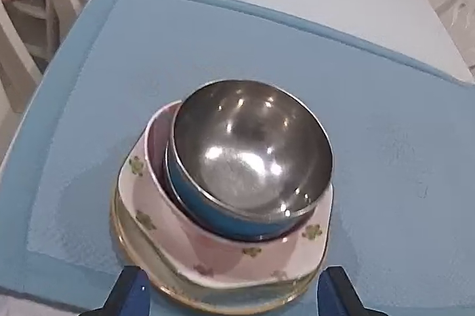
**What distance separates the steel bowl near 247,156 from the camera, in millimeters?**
Approximately 298 mm.

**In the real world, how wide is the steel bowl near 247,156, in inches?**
Approximately 4.4 in.

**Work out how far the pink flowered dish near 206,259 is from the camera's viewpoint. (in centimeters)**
Approximately 30.5 cm.

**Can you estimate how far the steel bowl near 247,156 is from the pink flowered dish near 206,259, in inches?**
Approximately 3.3 in.

